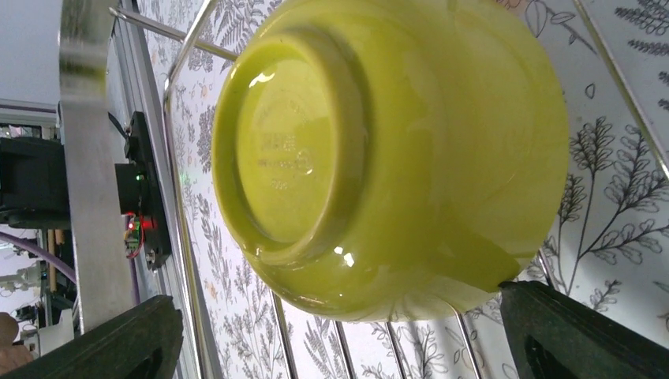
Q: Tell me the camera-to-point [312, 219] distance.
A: Roughly 7.8 centimetres.
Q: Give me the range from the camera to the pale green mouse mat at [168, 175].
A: Not found.
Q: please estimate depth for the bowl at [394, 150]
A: Roughly 6.9 centimetres.
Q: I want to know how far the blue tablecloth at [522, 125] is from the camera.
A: Not in frame.
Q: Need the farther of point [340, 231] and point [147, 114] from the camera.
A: Point [147, 114].
